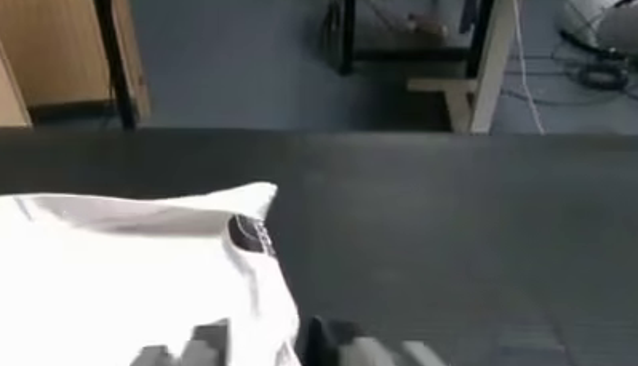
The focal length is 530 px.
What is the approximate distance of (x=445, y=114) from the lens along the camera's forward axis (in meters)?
1.948

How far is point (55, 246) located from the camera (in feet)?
0.855

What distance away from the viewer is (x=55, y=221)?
0.878 ft

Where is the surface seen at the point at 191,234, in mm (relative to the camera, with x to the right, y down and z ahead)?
(-68, 27, 270)

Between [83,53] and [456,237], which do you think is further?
[83,53]

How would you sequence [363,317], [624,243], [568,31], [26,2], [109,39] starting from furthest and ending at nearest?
1. [568,31]
2. [26,2]
3. [109,39]
4. [624,243]
5. [363,317]

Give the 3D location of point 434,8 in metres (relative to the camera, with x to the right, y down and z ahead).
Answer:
(0.568, -0.877, 2.806)

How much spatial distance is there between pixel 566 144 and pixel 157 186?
9.75 inches

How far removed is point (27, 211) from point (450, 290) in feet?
0.723

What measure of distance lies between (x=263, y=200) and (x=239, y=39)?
2.399 metres

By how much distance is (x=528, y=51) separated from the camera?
2388mm

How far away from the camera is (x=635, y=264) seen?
0.263 m

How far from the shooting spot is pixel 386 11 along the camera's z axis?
9.107 feet

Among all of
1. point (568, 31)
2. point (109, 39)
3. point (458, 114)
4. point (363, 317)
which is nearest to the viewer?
point (363, 317)

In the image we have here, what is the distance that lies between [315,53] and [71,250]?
2.219m

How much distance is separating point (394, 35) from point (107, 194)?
2.358 metres

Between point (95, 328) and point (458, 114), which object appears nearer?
point (95, 328)

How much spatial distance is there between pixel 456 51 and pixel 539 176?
2.016m

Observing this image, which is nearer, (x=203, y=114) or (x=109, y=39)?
(x=109, y=39)

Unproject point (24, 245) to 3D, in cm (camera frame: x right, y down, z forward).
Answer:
(-15.5, 3.3, 25.8)

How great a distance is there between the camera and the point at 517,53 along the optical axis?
2.372m

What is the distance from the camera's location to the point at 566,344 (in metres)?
0.225

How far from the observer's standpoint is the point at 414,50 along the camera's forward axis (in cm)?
225.5
